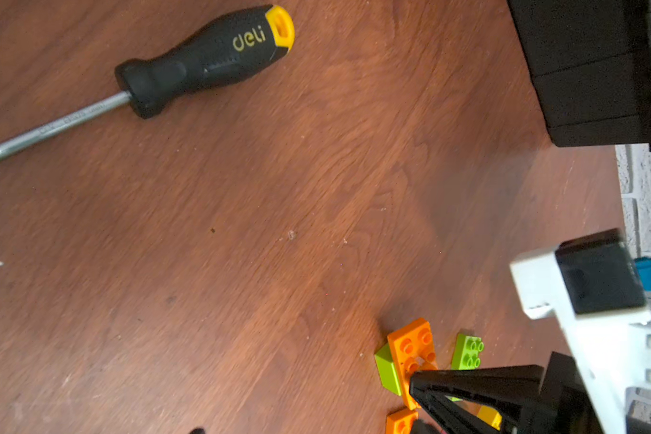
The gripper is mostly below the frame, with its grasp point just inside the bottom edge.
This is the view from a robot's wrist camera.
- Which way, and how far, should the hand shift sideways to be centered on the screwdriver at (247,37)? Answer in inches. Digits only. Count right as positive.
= -1.3
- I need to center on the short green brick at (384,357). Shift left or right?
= right
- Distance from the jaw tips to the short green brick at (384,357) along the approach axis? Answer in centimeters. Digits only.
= 13.0
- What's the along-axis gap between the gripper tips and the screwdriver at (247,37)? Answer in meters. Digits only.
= 0.116
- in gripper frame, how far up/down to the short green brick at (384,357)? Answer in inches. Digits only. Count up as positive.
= -3.9
